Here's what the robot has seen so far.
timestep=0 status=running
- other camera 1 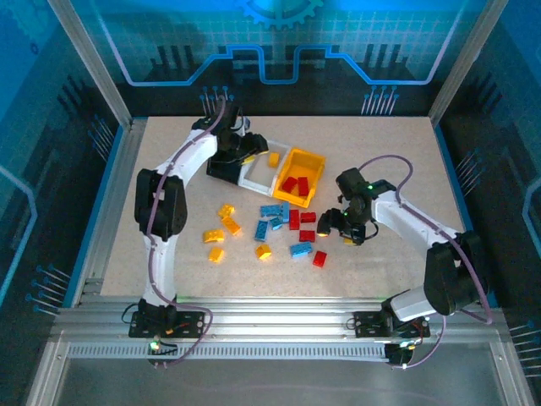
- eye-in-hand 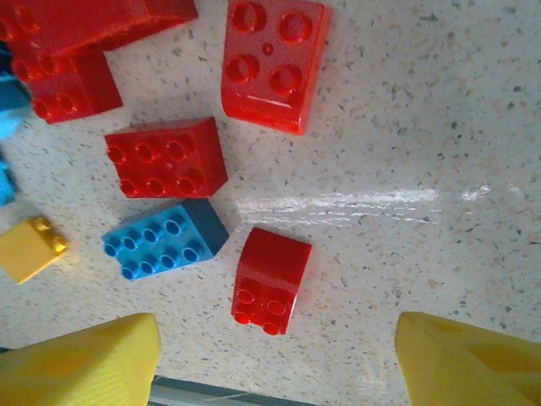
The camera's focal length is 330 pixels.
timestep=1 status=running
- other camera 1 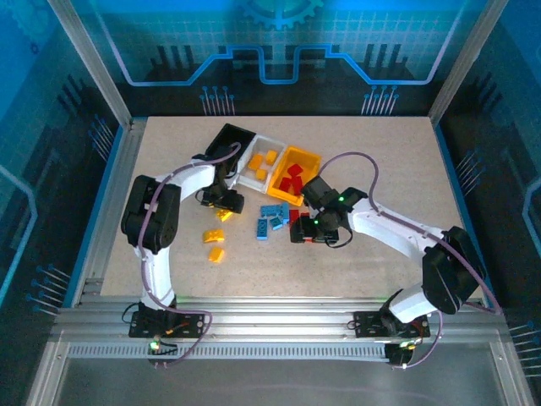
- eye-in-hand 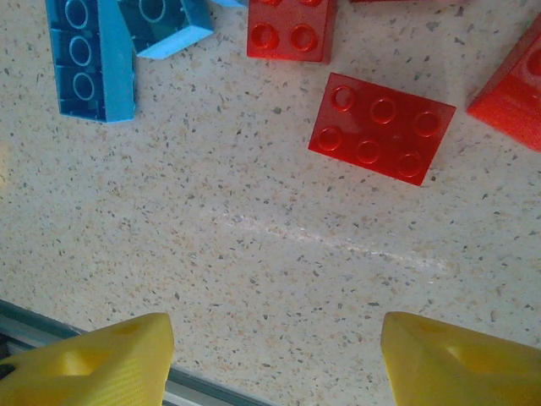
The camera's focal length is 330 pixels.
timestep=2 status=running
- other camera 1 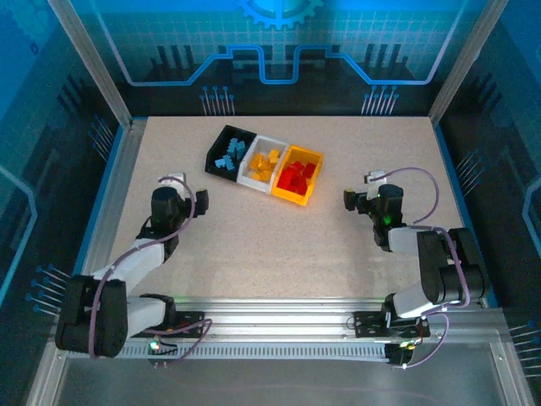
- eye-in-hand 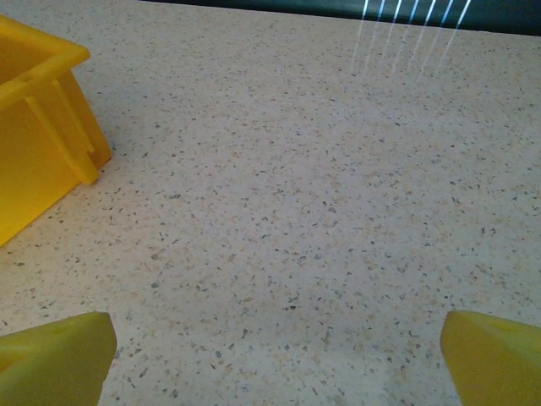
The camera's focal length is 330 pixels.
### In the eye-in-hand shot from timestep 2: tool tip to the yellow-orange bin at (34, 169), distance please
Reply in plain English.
Around 16.9 centimetres to the yellow-orange bin at (34, 169).

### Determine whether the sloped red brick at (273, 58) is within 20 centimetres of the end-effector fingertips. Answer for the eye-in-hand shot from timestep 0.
Yes.

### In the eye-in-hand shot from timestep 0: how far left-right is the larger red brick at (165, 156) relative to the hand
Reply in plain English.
Approximately 4.7 centimetres left.

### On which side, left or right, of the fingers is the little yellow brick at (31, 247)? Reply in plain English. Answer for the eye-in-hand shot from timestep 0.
Pretty sure it's left.

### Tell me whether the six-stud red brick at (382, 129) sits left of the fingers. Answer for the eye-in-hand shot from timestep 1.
No.

